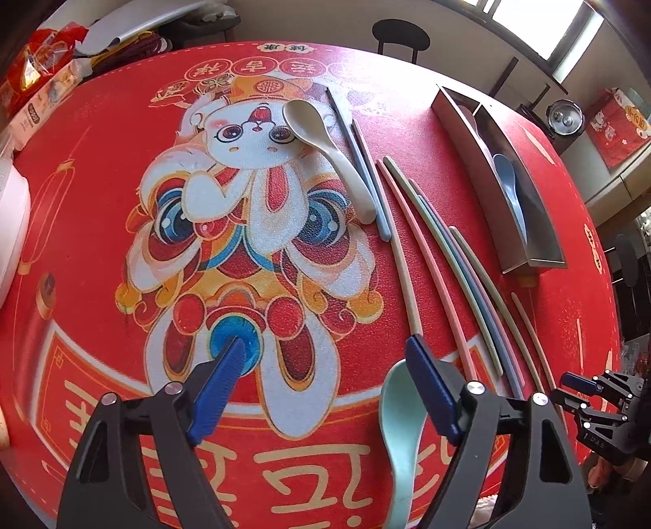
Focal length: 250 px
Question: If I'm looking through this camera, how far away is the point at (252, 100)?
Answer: about 23.3 centimeters

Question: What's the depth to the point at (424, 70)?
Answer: about 36.2 centimeters

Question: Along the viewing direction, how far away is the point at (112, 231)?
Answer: about 15.5 centimeters

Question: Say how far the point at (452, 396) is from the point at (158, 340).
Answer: about 16.9 centimeters

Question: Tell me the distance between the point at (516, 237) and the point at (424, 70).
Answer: about 42.9 centimeters

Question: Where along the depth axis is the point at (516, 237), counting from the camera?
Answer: about 17.7 centimeters

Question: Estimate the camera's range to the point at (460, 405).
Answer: about 6.5 centimeters

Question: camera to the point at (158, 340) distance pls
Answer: about 13.7 centimeters

